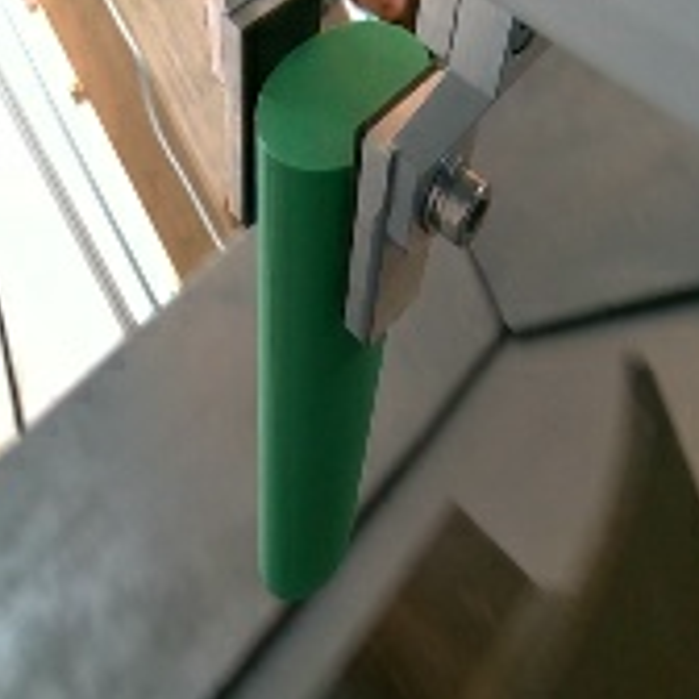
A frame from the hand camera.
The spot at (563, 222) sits 44.0 cm from the camera.
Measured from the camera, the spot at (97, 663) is 33.8 cm away.
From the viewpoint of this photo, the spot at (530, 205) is 47.0 cm away.
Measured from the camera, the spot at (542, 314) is 44.3 cm away.
